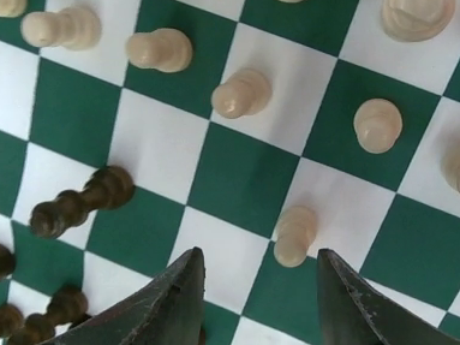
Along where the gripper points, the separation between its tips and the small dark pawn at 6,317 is 19 mm.
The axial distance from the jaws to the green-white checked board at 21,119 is 70 mm.
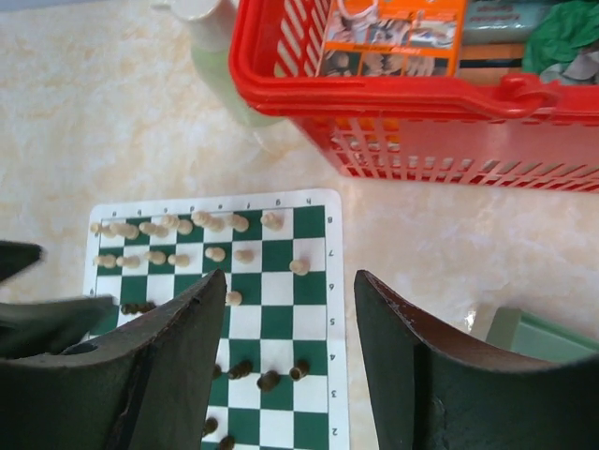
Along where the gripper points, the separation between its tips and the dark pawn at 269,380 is 40 mm.
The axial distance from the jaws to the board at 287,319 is 104 mm.
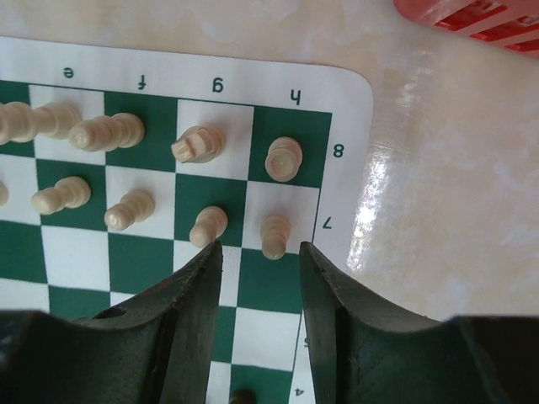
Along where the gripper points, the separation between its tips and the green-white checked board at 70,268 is 12 mm.
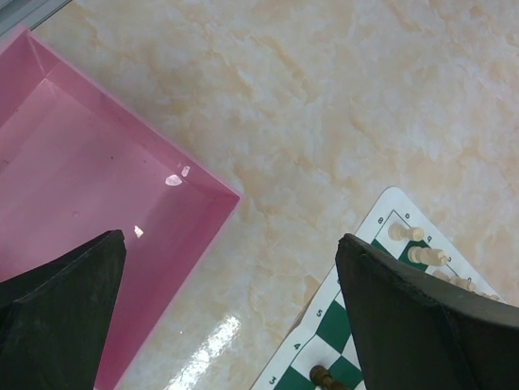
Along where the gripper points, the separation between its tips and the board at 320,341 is 36 mm.
